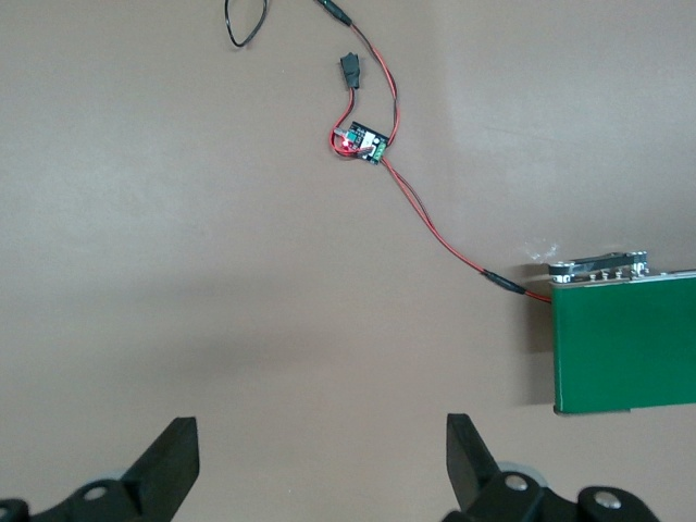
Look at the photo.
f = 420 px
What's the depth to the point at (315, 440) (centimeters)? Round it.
about 57 centimeters

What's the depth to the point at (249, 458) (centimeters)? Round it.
about 58 centimeters

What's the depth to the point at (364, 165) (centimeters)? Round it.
about 52 centimeters

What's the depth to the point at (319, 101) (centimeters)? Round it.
about 51 centimeters

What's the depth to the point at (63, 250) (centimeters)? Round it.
about 54 centimeters

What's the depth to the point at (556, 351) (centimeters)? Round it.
about 48 centimeters

